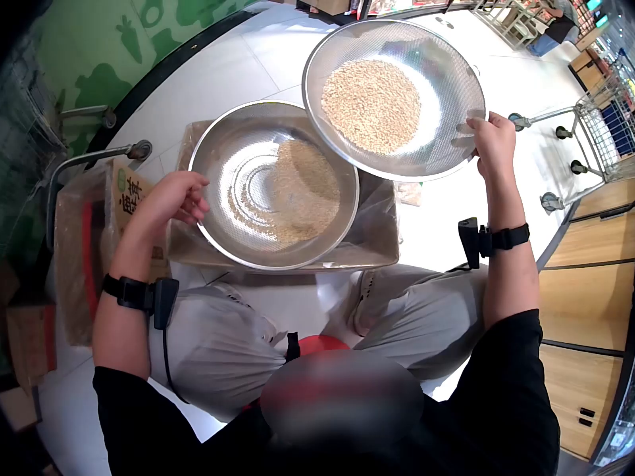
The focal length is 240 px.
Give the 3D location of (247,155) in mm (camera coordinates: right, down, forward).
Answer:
(-168, -194, 536)

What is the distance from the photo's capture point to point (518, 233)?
23.1cm

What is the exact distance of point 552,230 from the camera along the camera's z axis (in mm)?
903

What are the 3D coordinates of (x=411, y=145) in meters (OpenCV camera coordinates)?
(0.155, -0.154, 0.361)

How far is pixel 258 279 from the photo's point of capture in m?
0.79

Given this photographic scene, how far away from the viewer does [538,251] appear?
856mm

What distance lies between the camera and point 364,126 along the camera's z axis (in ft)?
1.18

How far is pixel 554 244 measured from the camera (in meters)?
0.80

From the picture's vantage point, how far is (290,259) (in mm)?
513

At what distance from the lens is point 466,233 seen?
28.4cm

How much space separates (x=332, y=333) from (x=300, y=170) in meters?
0.53

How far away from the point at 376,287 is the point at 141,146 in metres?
1.04

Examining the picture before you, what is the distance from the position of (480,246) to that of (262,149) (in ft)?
1.67

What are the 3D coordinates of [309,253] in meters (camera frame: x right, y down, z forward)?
(-0.016, 0.033, 0.516)

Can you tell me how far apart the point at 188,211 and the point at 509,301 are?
0.50 meters

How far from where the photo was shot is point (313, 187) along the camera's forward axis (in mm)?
594
